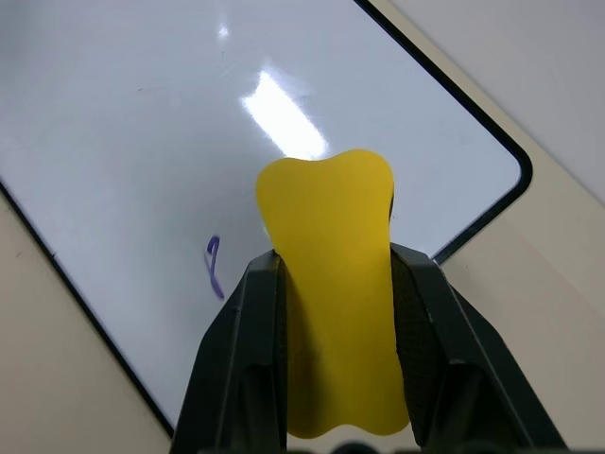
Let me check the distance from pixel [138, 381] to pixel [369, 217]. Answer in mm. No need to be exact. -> About 142 mm.
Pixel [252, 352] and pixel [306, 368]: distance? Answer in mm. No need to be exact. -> About 27 mm apart.
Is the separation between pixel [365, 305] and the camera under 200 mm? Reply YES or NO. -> YES
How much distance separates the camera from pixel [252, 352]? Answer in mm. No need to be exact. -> That's 63 mm.
